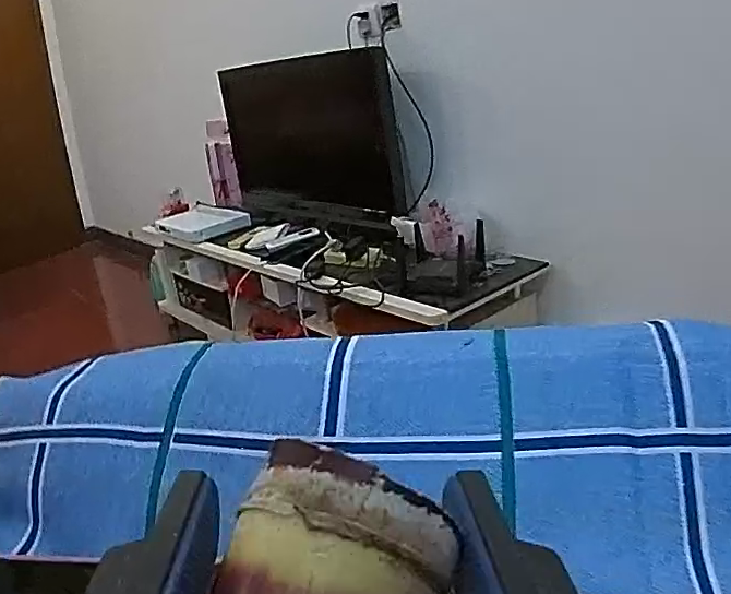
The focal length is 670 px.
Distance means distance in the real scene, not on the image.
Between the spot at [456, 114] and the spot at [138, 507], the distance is 1.5 m.
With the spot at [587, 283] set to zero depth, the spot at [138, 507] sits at -1.2 m.
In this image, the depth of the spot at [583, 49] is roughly 1.3 m.
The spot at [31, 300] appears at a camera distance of 3.3 m.
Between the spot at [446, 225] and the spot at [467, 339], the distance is 1.3 m.
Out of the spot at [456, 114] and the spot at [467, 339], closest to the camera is the spot at [467, 339].
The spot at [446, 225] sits 1.6 m from the camera.
